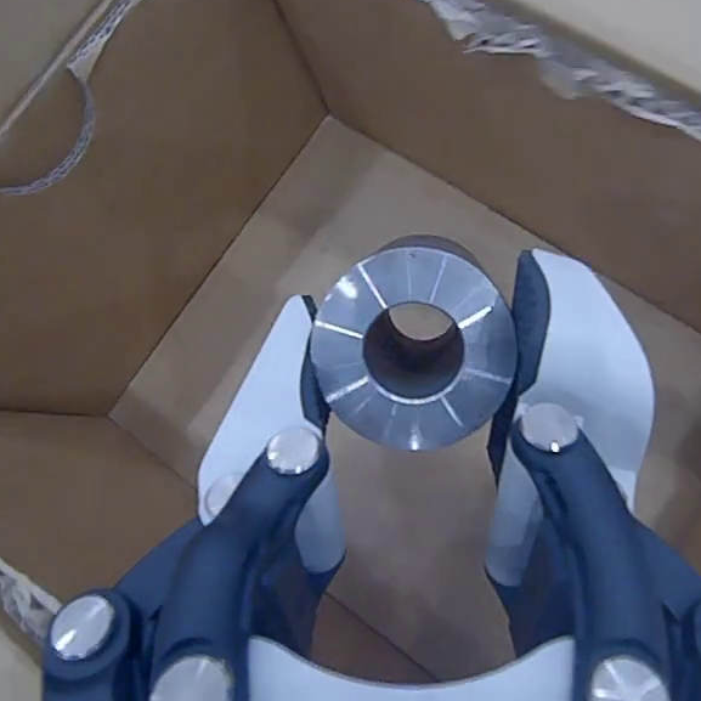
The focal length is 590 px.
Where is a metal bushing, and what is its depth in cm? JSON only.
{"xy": [377, 374], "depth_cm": 10.6}
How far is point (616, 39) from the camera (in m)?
0.170
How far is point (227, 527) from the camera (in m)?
0.078
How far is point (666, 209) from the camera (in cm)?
22.2
